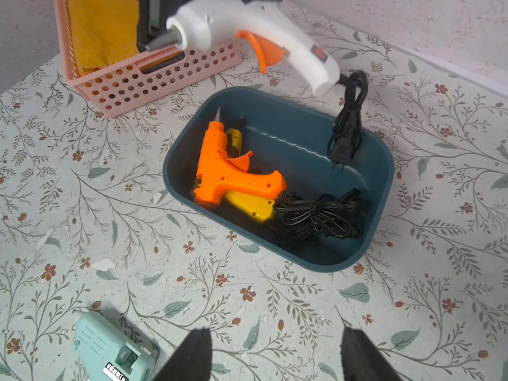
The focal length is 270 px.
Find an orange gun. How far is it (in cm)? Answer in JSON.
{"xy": [221, 172], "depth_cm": 32.5}
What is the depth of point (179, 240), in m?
0.344
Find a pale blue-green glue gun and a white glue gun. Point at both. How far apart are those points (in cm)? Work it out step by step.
Pale blue-green glue gun: pixel (117, 364), depth: about 26.8 cm
White glue gun: pixel (213, 19), depth: about 17.8 cm
Offset in the image plane: about 29.1 cm
Depth offset = 26.8 - 17.8 = 9.0 cm
Total distance = sqrt(offset in the image plane^2 + depth offset^2) = sqrt(29.1^2 + 9.0^2) = 30.5 cm
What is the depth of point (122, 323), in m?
0.308
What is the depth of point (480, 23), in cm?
38.9
